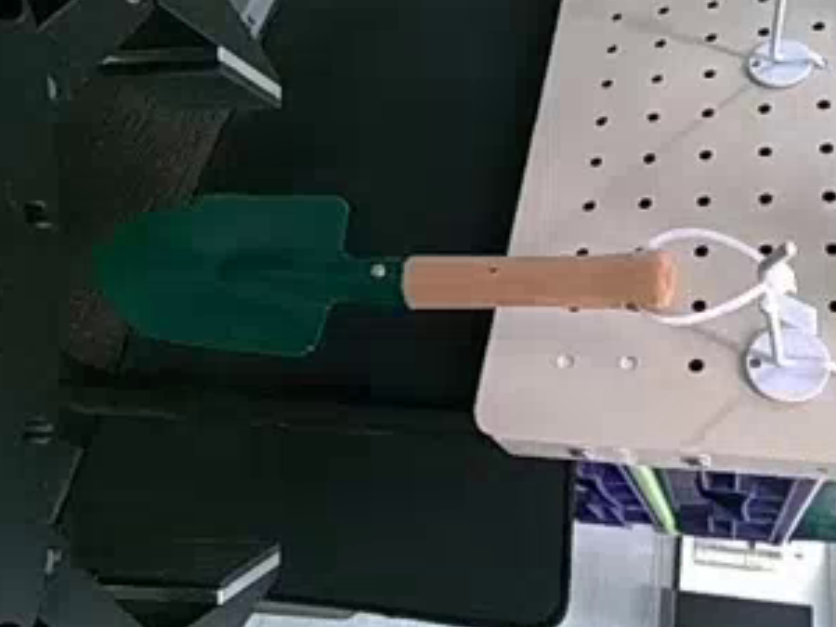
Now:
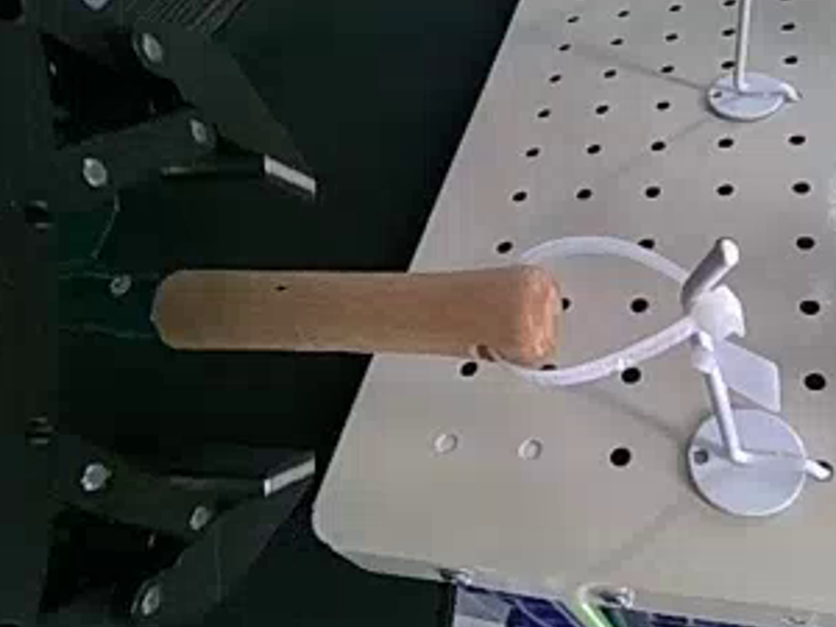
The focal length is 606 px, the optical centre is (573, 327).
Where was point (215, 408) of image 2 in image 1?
[370, 343]
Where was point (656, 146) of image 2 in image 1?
[706, 113]
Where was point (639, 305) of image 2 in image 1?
[702, 250]
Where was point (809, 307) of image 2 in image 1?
[833, 249]
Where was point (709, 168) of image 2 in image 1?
[751, 132]
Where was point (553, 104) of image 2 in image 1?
[613, 74]
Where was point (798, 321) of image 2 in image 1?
[824, 260]
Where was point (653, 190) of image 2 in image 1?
[706, 153]
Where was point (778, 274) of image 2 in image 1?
[809, 223]
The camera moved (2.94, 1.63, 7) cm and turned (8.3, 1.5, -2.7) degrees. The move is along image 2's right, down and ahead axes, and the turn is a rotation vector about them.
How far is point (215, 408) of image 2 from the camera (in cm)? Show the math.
Same point in image 1: (370, 343)
Lens distortion: small
Corrected for the turn = (370, 343) rotated by (-8.3, -1.5, 2.7) degrees = (347, 422)
Shift in x = 347 - 215 = 132 px
Pixels from centre = 347 - 573 = -226 px
Depth = (focal length × move right - pixels from centre × move ahead) / shift = (606 × 2.94 - (-226) × 7) / 132 = (1781.64 - (-1582)) / 132 = 3363.64 / 132 = 25.5 cm
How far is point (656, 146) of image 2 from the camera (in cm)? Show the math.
Same point in image 1: (706, 113)
Lens distortion: small
Corrected for the turn = (706, 113) rotated by (-8.3, -1.5, 2.7) degrees = (692, 214)
Shift in y = 214 - 146 = 68 px
Pixels from centre = 214 - 327 = -113 px
Depth = (focal length × move down - pixels from centre × move ahead) / shift = (606 × 1.63 - (-113) × 7) / 68 = (987.78 - (-791)) / 68 = 1778.78 / 68 = 26.2 cm
